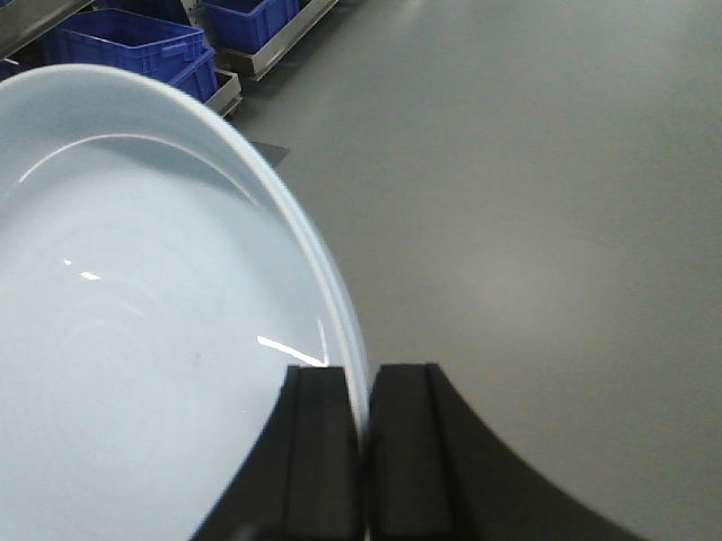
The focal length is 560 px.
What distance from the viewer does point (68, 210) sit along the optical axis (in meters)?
0.159

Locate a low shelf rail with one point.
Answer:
[276,51]

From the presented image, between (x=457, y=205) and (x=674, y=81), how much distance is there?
95.2 centimetres

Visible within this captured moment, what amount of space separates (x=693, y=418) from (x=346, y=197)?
3.402 feet

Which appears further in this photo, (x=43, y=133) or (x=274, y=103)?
(x=274, y=103)

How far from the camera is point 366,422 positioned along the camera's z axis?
0.096 meters

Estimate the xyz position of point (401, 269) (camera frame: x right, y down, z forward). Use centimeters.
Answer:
(11.0, 4.8, 150.7)

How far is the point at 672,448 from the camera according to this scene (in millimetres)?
1213

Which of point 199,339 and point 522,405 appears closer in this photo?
point 199,339

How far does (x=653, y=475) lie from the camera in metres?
1.182

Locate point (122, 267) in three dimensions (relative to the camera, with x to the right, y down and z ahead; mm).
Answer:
(-66, 4, 155)

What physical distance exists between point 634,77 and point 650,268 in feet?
2.728

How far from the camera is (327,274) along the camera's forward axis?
0.381 ft

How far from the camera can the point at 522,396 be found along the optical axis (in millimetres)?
1285

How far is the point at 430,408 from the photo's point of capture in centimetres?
9.6

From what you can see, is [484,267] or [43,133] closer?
[43,133]

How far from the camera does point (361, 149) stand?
1.797 metres

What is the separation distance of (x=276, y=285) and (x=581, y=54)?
217.2 centimetres
